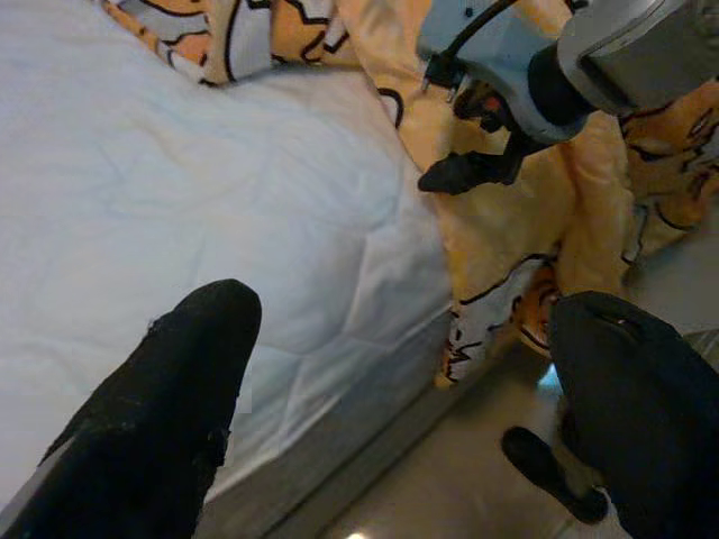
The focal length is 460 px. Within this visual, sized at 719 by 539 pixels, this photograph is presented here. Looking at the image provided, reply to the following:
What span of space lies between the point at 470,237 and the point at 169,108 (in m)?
0.309

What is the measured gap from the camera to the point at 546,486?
31.53 inches

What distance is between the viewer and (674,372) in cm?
6.7

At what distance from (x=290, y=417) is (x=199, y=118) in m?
0.283

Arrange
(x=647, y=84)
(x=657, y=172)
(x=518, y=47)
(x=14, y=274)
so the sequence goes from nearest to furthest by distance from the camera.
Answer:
(x=647, y=84) < (x=518, y=47) < (x=14, y=274) < (x=657, y=172)

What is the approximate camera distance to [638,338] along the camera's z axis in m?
0.074

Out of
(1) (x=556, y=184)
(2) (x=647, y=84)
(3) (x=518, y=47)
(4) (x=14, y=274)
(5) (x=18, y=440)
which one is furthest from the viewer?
(1) (x=556, y=184)

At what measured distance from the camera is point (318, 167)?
15.39 inches

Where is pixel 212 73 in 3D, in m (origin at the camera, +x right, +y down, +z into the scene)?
(-0.142, -0.184, 0.428)

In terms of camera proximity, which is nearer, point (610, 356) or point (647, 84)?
point (610, 356)

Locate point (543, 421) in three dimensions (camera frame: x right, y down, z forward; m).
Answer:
(0.335, 0.285, 0.845)

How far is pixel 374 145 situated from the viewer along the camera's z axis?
0.403 m

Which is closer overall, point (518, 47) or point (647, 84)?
point (647, 84)

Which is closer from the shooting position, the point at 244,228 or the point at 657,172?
the point at 244,228

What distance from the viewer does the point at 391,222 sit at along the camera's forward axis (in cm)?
38.7

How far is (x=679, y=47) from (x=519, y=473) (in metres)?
0.783

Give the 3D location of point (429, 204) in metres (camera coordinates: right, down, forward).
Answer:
(0.058, -0.056, 0.400)

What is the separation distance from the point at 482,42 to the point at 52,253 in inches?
13.84

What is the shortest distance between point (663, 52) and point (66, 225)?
1.381 ft

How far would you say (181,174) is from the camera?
39.3 centimetres

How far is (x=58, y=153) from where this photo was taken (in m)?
0.418

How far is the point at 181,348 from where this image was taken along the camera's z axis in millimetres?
70

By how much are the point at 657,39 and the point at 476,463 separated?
776 mm
